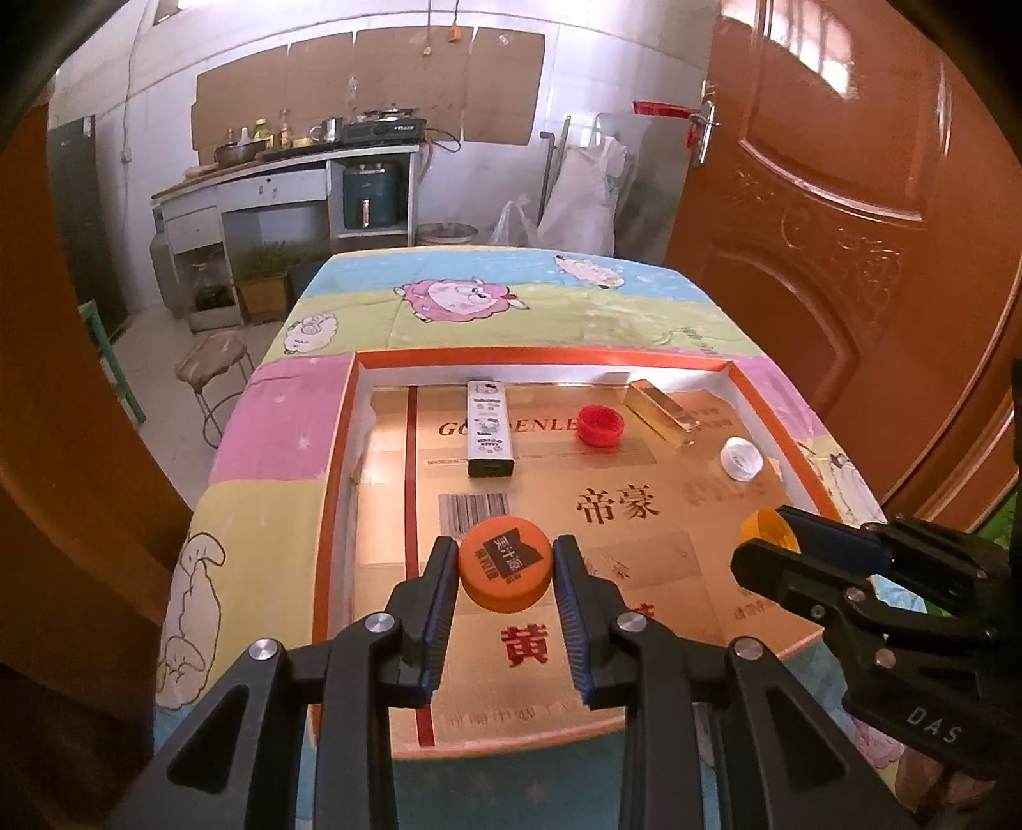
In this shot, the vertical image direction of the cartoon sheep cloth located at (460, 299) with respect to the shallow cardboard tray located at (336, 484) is up.
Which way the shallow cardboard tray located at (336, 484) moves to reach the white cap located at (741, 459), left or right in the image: right.
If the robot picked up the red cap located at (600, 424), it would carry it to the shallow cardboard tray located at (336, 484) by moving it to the left in the frame.
